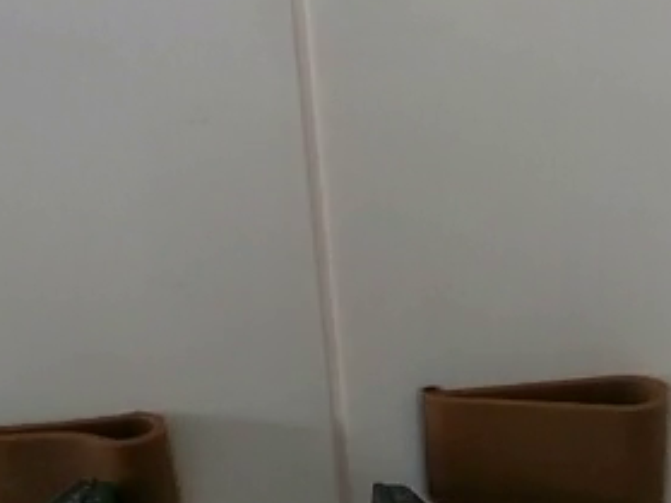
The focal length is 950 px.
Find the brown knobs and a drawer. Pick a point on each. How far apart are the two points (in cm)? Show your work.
Brown knobs: at (549, 451), depth: about 14.1 cm
Drawer: at (580, 169), depth: about 13.1 cm
Difference across the image: about 4.0 cm
Depth difference = 14.1 - 13.1 = 1.0 cm
Total distance = sqrt(difference across the image^2 + depth difference^2) = sqrt(4.0^2 + 1.0^2) = 4.1 cm
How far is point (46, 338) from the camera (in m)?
0.147
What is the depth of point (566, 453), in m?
0.141
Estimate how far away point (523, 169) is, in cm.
13.2
